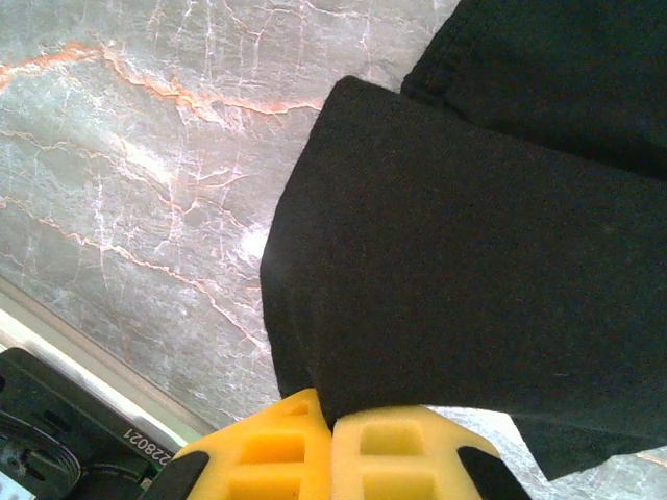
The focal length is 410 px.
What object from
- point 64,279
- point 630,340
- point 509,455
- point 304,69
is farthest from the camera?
point 64,279

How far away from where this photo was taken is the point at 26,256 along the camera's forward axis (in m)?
0.189

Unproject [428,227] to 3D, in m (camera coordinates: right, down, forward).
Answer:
(0.033, -0.008, 0.136)

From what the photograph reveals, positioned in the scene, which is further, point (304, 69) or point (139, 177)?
point (139, 177)

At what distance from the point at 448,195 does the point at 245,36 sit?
0.091 metres

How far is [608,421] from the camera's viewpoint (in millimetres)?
128

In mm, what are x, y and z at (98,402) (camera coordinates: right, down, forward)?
(-115, 76, 203)

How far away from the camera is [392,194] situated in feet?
0.461

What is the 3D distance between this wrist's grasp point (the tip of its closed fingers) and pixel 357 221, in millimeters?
67

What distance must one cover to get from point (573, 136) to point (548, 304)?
0.182 feet

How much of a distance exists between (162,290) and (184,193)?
0.045m

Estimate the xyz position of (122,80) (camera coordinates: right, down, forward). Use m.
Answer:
(-0.080, -0.066, 0.158)

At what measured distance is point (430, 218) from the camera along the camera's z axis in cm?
13.7

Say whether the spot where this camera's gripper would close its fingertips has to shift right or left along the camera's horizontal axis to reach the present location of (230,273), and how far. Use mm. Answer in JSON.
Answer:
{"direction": "left", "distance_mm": 42}

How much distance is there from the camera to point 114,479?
0.623 feet

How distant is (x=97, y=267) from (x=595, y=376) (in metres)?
0.196

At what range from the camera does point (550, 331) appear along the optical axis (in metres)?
0.124

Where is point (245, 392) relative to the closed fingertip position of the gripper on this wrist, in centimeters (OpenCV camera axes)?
(-3.9, 2.9, 9.1)

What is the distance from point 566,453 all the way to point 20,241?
249 millimetres

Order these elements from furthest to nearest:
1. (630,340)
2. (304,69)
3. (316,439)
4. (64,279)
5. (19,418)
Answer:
(19,418)
(64,279)
(304,69)
(630,340)
(316,439)

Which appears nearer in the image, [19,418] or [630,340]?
[630,340]

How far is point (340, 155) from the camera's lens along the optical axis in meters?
0.146

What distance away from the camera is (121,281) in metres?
0.182

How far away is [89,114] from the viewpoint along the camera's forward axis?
16.5 centimetres

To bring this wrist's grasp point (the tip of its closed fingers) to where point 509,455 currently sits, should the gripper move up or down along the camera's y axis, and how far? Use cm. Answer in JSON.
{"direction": "down", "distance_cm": 4.9}

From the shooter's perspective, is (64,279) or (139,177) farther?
(64,279)

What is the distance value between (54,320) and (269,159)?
136mm
